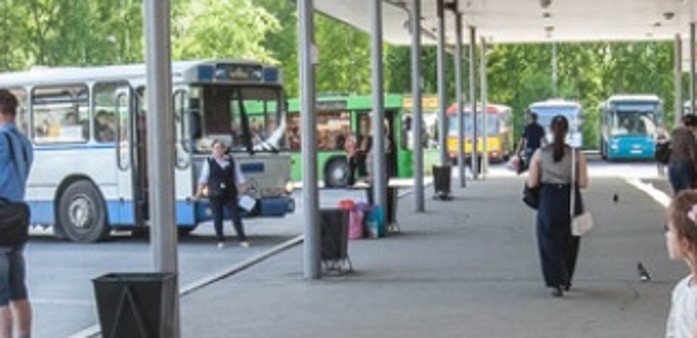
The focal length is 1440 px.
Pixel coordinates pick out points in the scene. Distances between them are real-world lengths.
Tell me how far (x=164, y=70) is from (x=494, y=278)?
655 centimetres

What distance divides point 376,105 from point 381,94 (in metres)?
0.32

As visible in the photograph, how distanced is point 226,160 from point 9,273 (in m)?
11.7

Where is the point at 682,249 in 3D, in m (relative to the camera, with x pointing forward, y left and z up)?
(4.65, -1.10, -0.26)

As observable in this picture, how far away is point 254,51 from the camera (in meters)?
66.1

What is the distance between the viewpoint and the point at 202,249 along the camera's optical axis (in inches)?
847

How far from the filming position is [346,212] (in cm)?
1682

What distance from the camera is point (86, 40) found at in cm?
6114

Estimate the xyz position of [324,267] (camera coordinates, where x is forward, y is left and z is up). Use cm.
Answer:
(1695, 28, -116)

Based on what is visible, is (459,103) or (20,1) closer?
(459,103)

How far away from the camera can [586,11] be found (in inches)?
1563

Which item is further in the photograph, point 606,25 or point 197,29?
point 197,29

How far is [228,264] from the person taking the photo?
18.9 m

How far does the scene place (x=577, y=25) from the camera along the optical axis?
44.8 metres

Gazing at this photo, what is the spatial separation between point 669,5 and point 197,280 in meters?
23.4

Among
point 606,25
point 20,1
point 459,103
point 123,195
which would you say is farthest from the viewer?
point 20,1

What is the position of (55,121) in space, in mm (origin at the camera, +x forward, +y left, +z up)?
(24260, 4759, 769)

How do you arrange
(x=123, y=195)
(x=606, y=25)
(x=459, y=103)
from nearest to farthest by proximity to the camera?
1. (x=123, y=195)
2. (x=459, y=103)
3. (x=606, y=25)

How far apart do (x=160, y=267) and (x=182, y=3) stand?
52.9 m

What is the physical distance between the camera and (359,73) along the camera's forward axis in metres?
69.8

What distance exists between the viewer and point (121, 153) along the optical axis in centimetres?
2344

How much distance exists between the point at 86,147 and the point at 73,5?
126 feet
